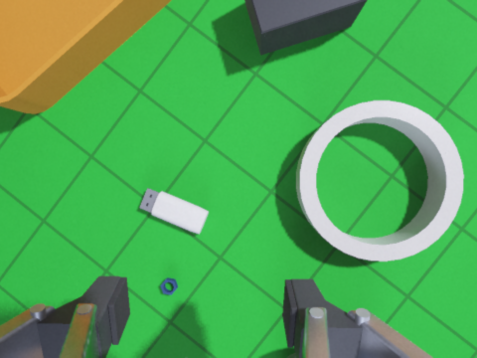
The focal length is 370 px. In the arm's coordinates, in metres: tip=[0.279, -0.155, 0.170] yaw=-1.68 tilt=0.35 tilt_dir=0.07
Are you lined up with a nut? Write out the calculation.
Nut: pixel (167, 290)
Where the gripper would land: (228, 246)
Gap right in the picture ≈ -0.040 m
Gap up in the picture ≈ -0.031 m
Picture right, in the arm's axes = (cos(yaw), sin(yaw)) = (cos(-1.68), sin(-1.68)) = (-0.109, -0.994)
Picture up, in the arm's axes = (-sin(yaw), cos(yaw)) = (0.994, -0.109)
Move = gap right · picture right + gap up · picture up = -0.040 · (-0.109, -0.994) + (-0.031) · (0.994, -0.109) = (-0.026, 0.043) m
New position = tip + move = (0.279, -0.155) + (-0.026, 0.043) = (0.253, -0.112) m
Distance to move = √((-0.026)² + 0.043²) = 0.050 m
Lined up (within 0.02 m)? 0.050 ≥ 0.02, so no
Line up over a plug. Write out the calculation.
Plug: pixel (174, 210)
Where the gripper would land: (228, 246)
Gap right in the picture ≈ -0.034 m
Gap up in the picture ≈ 0.024 m
Picture right, in the arm's axes = (cos(yaw), sin(yaw)) = (cos(-1.68), sin(-1.68)) = (-0.109, -0.994)
Picture up, in the arm's axes = (-sin(yaw), cos(yaw)) = (0.994, -0.109)
Move = gap right · picture right + gap up · picture up = -0.034 · (-0.109, -0.994) + 0.024 · (0.994, -0.109) = (0.028, 0.031) m
New position = tip + move = (0.279, -0.155) + (0.028, 0.031) = (0.307, -0.124) m
Distance to move = √(0.028² + 0.031²) = 0.042 m
Lined up before the move (within 0.02 m)? 0.042 ≥ 0.02, so no
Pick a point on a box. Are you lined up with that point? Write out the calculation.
Box: pixel (298, 20)
Where the gripper would land: (228, 246)
Gap right in the picture ≈ 0.041 m
Gap up in the picture ≈ 0.135 m
Picture right, in the arm's axes = (cos(yaw), sin(yaw)) = (cos(-1.68), sin(-1.68)) = (-0.109, -0.994)
Picture up, in the arm's axes = (-sin(yaw), cos(yaw)) = (0.994, -0.109)
Move = gap right · picture right + gap up · picture up = 0.041 · (-0.109, -0.994) + 0.135 · (0.994, -0.109) = (0.130, -0.055) m
New position = tip + move = (0.279, -0.155) + (0.130, -0.055) = (0.409, -0.210) m
Distance to move = √(0.130² + (-0.055)²) = 0.141 m
Lined up (within 0.02 m)? 0.141 ≥ 0.02, so no
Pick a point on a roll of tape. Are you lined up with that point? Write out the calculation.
Roll of tape: pixel (437, 188)
Where the gripper would land: (228, 246)
Gap right in the picture ≈ 0.130 m
Gap up in the picture ≈ 0.041 m
Picture right, in the arm's axes = (cos(yaw), sin(yaw)) = (cos(-1.68), sin(-1.68)) = (-0.109, -0.994)
Picture up, in the arm's axes = (-sin(yaw), cos(yaw)) = (0.994, -0.109)
Move = gap right · picture right + gap up · picture up = 0.130 · (-0.109, -0.994) + 0.041 · (0.994, -0.109) = (0.027, -0.134) m
New position = tip + move = (0.279, -0.155) + (0.027, -0.134) = (0.306, -0.289) m
Distance to move = √(0.027² + (-0.134)²) = 0.137 m
Lined up (within 0.02 m)? 0.137 ≥ 0.02, so no
